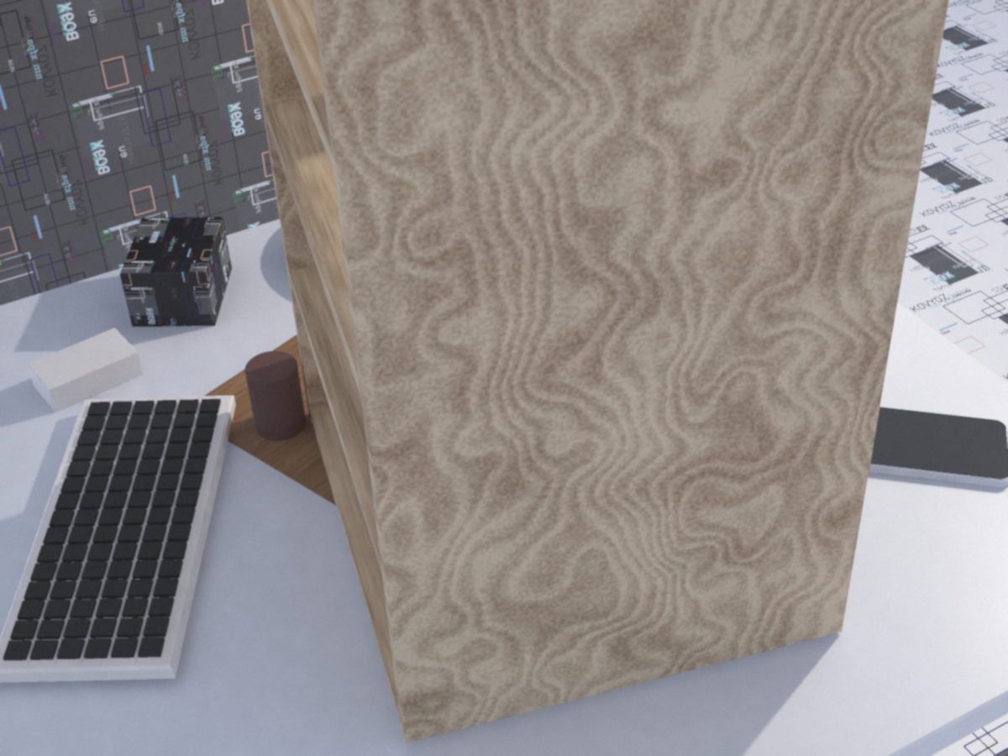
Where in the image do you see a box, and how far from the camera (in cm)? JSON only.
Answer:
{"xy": [176, 271], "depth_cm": 131.2}

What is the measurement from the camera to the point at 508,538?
879 millimetres

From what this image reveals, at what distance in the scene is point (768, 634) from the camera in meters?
1.010

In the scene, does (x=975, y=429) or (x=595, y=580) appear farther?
(x=975, y=429)

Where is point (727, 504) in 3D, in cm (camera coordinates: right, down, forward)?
(14.1, 8.0, 91.7)

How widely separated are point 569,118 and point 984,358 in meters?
2.106

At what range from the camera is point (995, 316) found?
8.987ft

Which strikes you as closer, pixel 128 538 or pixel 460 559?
pixel 460 559

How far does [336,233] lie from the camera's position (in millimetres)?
909

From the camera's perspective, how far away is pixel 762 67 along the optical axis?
28.64 inches

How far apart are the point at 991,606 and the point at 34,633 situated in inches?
27.13

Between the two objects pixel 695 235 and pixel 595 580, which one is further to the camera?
pixel 595 580

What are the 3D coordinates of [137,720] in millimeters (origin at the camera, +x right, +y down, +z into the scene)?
(-251, 235, 993)

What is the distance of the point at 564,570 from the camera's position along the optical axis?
2.987 feet

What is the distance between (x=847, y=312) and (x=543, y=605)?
26.6 centimetres

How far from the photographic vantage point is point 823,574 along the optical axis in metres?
0.987

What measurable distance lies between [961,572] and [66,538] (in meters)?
0.677

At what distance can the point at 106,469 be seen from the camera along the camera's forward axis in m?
1.167

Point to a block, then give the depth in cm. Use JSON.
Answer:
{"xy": [85, 369], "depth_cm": 126.1}
